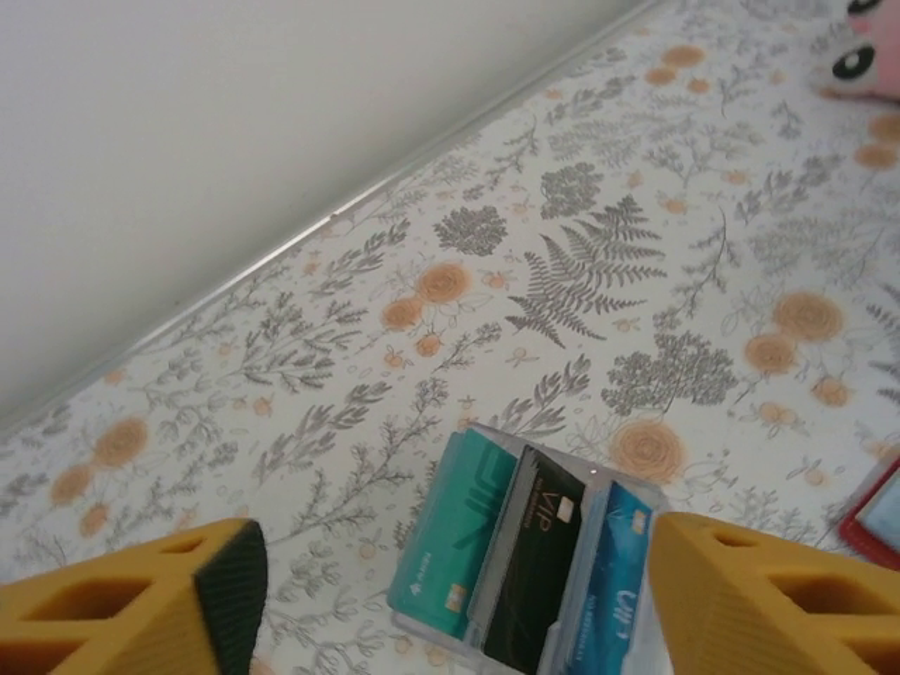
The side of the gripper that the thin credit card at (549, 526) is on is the right.
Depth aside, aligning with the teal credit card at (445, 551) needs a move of 3mm left and 126mm down.
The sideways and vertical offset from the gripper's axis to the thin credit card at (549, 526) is 47mm right and 124mm down.
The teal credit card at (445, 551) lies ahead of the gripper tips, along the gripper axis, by 117mm.
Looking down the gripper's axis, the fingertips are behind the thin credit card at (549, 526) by 132mm.
